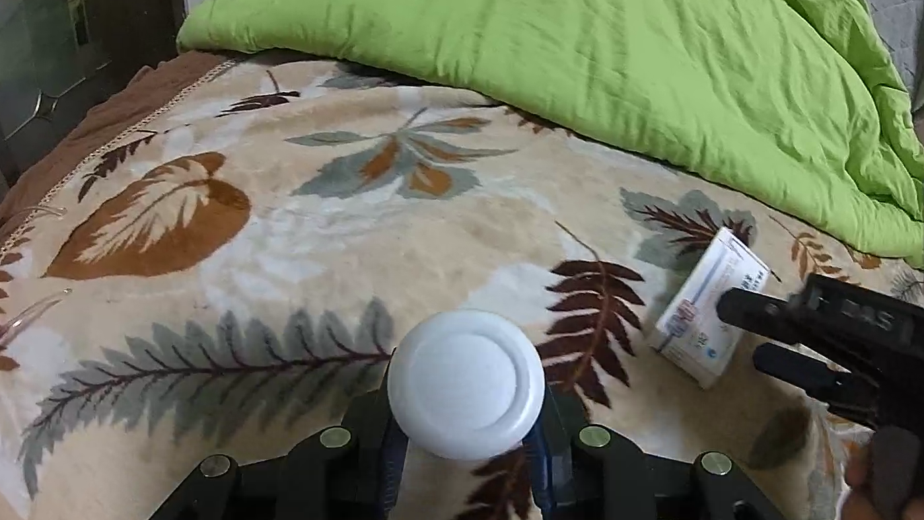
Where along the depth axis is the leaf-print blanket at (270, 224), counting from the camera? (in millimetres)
228 mm
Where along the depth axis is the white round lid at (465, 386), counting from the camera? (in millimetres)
72 mm
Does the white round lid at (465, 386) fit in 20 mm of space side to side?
No
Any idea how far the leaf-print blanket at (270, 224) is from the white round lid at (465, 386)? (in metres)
0.201 m
